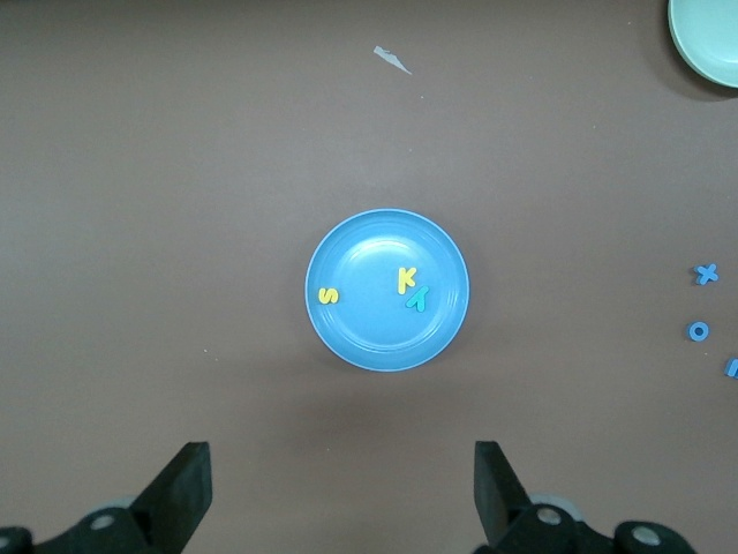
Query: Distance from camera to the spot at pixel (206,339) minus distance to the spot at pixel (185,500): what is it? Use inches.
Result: 17.2 inches
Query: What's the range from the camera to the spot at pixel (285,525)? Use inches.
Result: 23.0 inches
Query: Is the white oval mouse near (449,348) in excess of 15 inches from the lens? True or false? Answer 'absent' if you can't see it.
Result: absent
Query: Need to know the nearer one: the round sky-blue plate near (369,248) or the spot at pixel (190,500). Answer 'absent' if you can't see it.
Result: The spot at pixel (190,500)
